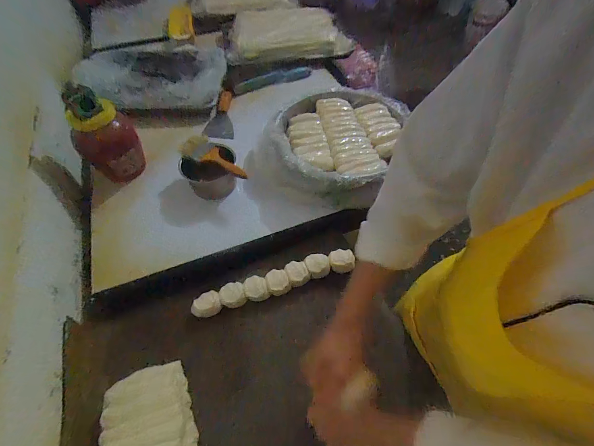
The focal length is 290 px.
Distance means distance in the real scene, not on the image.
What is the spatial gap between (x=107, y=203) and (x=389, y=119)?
76.9 centimetres

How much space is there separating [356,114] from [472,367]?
2.168 feet

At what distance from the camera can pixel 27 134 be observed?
2.322 ft

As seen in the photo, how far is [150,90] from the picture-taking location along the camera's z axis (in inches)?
41.33

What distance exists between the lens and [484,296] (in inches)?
14.92

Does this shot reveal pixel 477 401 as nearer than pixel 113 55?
Yes

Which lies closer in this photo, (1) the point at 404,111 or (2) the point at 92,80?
(1) the point at 404,111

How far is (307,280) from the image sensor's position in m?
0.63

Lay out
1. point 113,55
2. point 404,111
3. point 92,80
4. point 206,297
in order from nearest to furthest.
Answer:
point 206,297 < point 404,111 < point 92,80 < point 113,55

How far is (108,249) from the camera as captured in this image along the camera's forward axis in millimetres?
722

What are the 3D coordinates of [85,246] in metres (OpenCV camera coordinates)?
(-0.494, 0.056, 0.686)

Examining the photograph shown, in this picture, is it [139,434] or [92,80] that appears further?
[92,80]

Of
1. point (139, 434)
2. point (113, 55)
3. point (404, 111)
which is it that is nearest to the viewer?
point (139, 434)

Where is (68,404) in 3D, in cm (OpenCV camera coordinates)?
(-37.3, 29.5, 47.8)

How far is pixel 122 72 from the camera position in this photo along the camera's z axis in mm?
1060

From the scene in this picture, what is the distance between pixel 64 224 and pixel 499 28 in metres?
0.83

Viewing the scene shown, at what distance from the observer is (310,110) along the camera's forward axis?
84.3cm

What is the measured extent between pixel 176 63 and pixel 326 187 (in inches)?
32.30

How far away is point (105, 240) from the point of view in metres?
0.72

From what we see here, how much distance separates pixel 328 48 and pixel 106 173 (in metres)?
0.89

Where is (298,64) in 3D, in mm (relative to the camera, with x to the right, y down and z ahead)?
(5, -580, 1075)

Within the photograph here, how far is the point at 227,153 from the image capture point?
2.342 ft

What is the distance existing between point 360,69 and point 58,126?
162.0 cm
